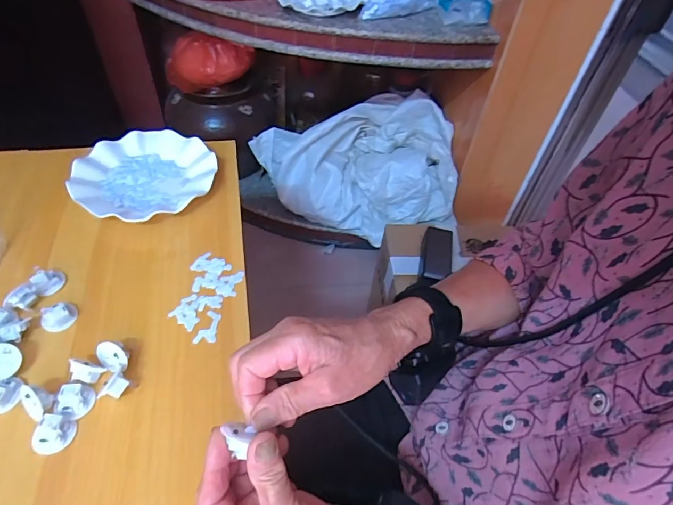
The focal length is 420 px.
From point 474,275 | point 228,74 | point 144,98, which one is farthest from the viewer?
point 144,98

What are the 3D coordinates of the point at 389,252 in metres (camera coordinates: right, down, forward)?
(0.110, 0.001, 0.871)

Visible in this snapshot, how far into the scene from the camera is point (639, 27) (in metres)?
0.82

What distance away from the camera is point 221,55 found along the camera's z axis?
1040mm

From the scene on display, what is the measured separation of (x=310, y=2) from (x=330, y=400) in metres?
0.79

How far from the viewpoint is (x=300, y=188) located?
1059 millimetres

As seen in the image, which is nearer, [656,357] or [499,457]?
[656,357]

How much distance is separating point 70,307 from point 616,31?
100.0cm

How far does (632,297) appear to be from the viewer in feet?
0.84

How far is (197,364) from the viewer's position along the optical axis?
0.42 meters

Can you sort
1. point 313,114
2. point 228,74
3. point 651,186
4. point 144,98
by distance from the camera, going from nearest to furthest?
point 651,186 → point 228,74 → point 144,98 → point 313,114

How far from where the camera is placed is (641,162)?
0.835 feet

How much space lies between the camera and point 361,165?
3.457ft

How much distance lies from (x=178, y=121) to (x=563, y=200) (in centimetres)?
100.5

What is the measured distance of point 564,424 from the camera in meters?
0.28

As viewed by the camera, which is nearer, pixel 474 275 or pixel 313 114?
pixel 474 275

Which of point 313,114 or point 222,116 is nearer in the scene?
point 222,116

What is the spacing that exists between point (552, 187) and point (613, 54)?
0.32 meters

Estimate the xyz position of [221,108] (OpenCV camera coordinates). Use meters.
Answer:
(-0.297, -0.372, 1.084)

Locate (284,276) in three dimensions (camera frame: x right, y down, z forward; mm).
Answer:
(-147, 66, 1177)

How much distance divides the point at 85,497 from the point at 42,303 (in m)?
0.22

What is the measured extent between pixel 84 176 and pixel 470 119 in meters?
0.85

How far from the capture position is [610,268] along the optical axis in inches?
10.74
